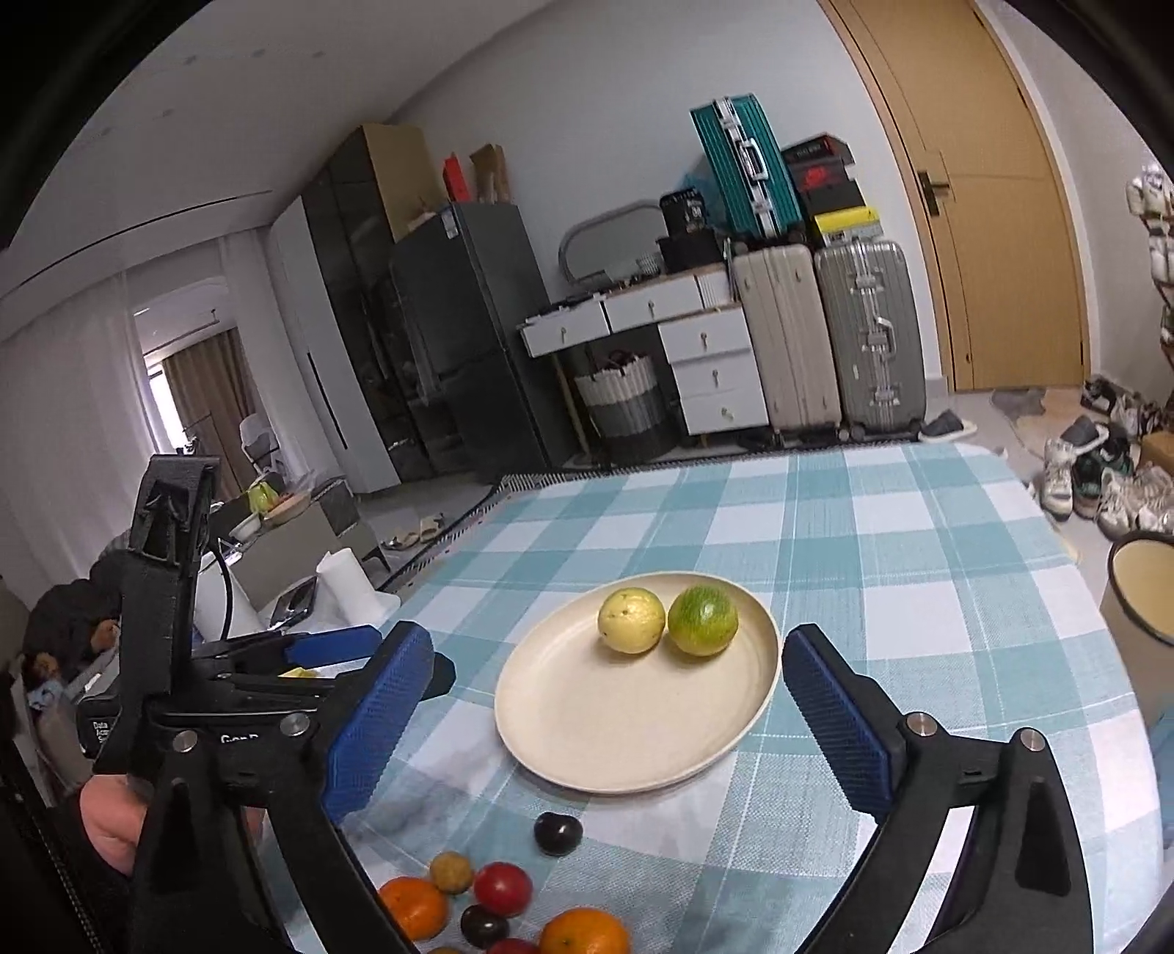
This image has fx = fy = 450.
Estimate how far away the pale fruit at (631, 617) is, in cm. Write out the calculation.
Actual span ≈ 4.6 cm
Edge pixels: (623, 652), (639, 588)
Apparent span = √((639 - 623)² + (652 - 588)²) = 66 px
Distance from the camera = focal length · actual span / apparent span = 450 · 4.6 / 66 = 31.4 cm
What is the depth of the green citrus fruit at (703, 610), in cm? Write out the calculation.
Actual span ≈ 4.7 cm
Edge pixels: (703, 585), (703, 656)
Apparent span = 656 - 585 = 71 px
Distance from the camera = focal length · actual span / apparent span = 450 · 4.7 / 71 = 29.8 cm
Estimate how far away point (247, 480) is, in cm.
346.4
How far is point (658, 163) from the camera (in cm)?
164.4
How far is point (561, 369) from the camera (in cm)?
199.9
